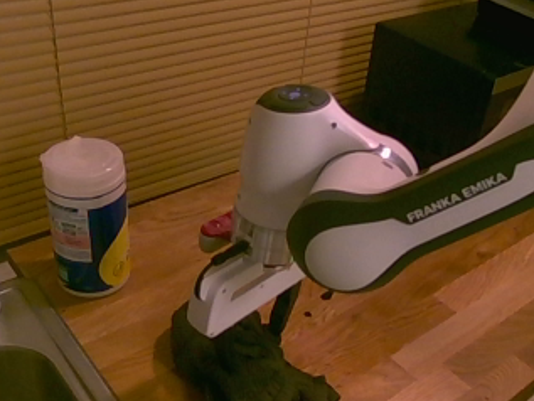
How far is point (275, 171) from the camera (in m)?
0.64
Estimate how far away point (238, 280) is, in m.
0.69
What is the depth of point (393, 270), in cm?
56.4
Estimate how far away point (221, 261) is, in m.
0.68
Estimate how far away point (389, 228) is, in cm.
54.6
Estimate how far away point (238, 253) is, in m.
0.69
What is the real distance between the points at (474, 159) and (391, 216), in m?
0.08
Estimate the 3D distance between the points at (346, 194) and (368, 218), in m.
0.03
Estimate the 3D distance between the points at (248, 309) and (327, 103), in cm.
24.9
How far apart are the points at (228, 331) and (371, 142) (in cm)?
26.7
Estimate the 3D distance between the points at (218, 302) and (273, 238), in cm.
8.6
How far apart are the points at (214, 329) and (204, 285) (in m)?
0.06
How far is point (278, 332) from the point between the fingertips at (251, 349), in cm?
4.1
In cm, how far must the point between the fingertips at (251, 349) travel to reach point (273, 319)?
4.7
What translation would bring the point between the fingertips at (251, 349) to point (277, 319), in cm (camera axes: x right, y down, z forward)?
3.1, -3.6, 1.0
